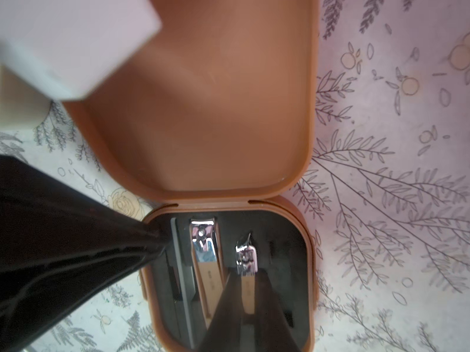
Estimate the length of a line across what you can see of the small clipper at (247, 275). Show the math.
True size: about 5.2 cm
Edge pixels: (244, 235), (251, 314)
Apparent size = sqrt((251 - 244)^2 + (314 - 235)^2) = 79 px
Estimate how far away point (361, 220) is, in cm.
11.9
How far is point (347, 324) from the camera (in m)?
0.133
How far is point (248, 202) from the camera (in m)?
0.109
